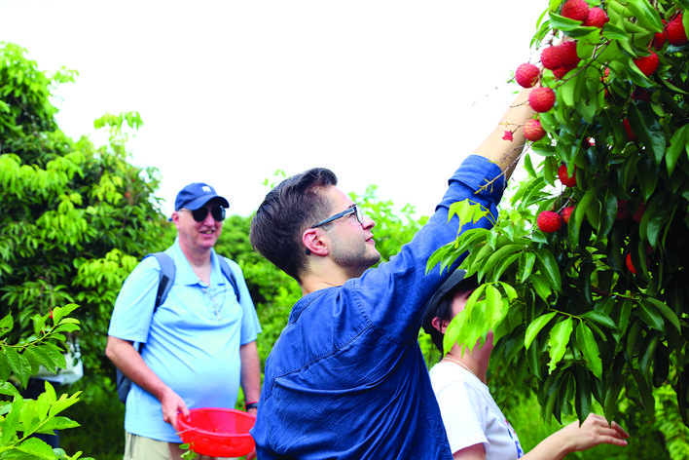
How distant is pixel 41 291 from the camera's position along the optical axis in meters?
5.40

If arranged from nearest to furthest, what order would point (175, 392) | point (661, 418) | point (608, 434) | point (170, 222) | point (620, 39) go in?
point (620, 39), point (608, 434), point (175, 392), point (661, 418), point (170, 222)

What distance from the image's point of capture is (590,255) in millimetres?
1258

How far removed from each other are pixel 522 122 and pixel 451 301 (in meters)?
0.96

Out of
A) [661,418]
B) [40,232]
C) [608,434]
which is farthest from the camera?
[40,232]

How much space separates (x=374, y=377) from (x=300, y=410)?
23 centimetres

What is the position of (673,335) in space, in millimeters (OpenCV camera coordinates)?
(657, 211, 1202)

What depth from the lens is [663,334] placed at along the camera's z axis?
1.21 metres

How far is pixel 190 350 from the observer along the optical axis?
337 centimetres

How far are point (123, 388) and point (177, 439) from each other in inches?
16.6

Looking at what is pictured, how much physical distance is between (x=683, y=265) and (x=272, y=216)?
1.17 metres

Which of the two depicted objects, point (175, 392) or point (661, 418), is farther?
point (661, 418)

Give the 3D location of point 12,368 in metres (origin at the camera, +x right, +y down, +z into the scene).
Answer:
(-0.82, 0.34, 1.49)

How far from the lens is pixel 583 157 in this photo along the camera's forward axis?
112 cm

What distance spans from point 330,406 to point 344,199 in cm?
69

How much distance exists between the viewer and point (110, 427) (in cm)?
736

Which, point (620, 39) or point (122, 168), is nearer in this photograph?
point (620, 39)

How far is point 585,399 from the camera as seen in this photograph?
126 cm

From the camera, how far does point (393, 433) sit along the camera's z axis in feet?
4.91

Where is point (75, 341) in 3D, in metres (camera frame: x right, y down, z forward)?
(-2.44, 1.01, 5.47)

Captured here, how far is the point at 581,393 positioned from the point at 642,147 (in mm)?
523

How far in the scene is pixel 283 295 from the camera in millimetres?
5215

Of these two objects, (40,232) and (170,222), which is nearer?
(40,232)
